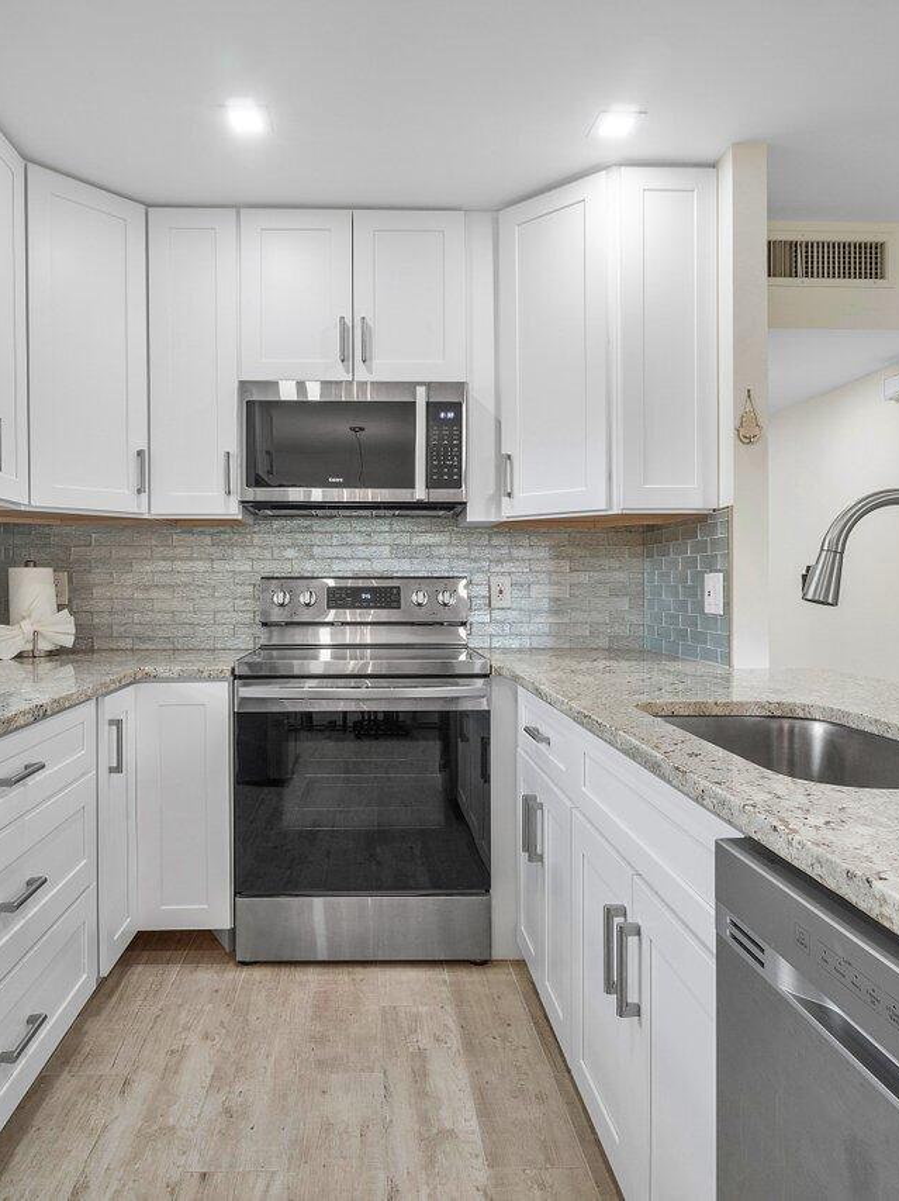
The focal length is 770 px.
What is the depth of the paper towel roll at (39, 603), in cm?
247.3
